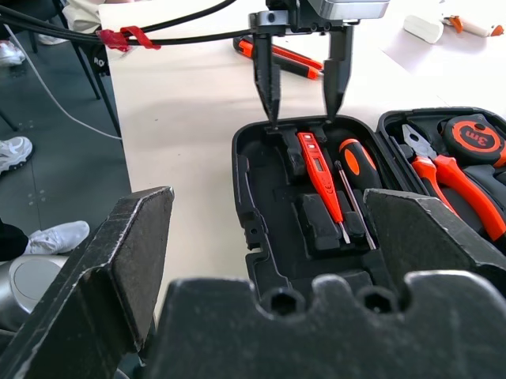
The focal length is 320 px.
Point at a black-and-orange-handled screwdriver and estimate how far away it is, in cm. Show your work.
Pixel: (359, 166)
Edges: (345, 172), (371, 160)
Span in pixels = sqrt((371 - 345)^2 + (172 - 160)^2) = 29 px
Real span: about 2.5 cm
Depth = focal length * real span / span in pixels = 320 * 2.5 / 29 = 27.6 cm
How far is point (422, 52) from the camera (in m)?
0.42
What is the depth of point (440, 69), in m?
0.40
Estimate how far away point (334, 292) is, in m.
0.05
